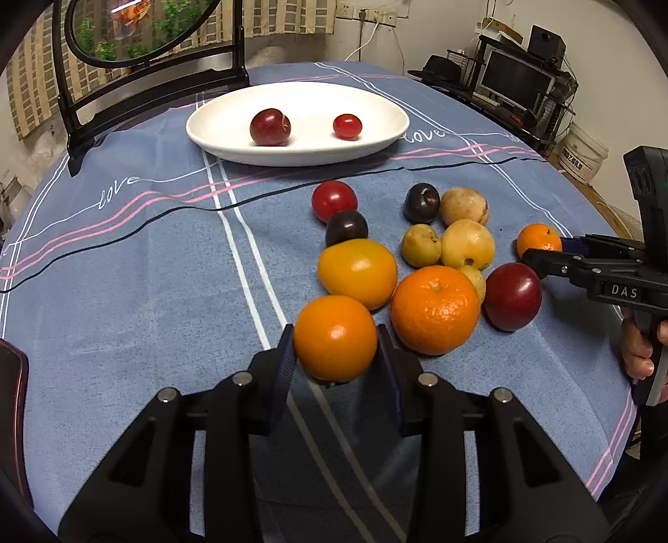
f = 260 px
Input: Find the distance between pixel (472,145) and the camera. Answer in centimetres. Leave out the unit.
Output: 28.2
Input: What's the camera's distance to pixel (333,129)? Answer in centimetres. Leave out the unit.
Output: 24.7
Input: How far off is pixel (140,227) from whoever took this picture? Answer in centimetres. Leave out the unit.
Output: 16.2
Input: What's the distance to pixel (270,232) from the camera position? Answer in centimetres. Leave out the unit.
Output: 17.2
